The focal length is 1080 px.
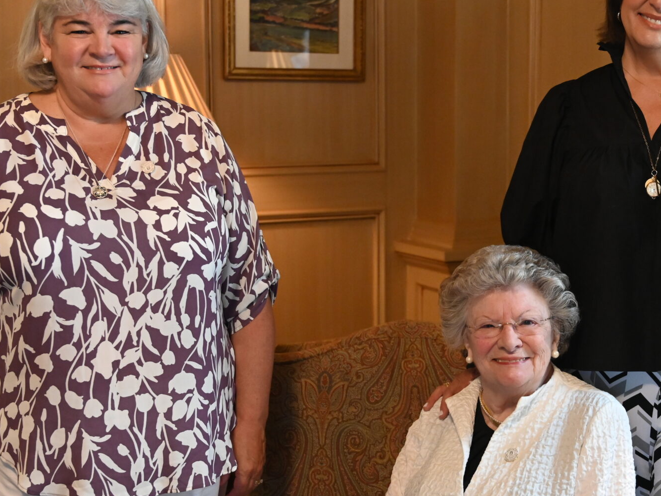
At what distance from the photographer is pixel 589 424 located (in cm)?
165

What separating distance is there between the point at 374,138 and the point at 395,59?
1.09ft

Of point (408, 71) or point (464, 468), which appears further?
point (408, 71)

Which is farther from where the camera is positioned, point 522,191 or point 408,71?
point 408,71

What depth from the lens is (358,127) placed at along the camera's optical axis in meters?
4.37

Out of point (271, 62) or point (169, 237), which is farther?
point (271, 62)

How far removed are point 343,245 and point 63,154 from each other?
2668 mm

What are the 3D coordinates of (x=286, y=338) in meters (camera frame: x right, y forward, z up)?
(-0.17, 4.32, -0.36)

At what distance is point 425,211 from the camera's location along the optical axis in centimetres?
436

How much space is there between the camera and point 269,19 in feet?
13.6

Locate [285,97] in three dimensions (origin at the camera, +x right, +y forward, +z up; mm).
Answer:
(-174, 4226, 584)

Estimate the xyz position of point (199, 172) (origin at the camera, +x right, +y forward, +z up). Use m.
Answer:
(-0.22, 1.82, 0.13)

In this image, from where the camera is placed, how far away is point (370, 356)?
7.30 ft

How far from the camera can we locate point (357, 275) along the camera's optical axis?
174 inches

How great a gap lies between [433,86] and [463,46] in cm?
27

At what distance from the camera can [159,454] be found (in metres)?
1.75

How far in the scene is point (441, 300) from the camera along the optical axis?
1842mm

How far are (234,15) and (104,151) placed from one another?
7.83 feet

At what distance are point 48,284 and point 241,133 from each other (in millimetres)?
2524

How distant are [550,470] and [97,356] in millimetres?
729

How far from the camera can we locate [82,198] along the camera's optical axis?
5.68 ft
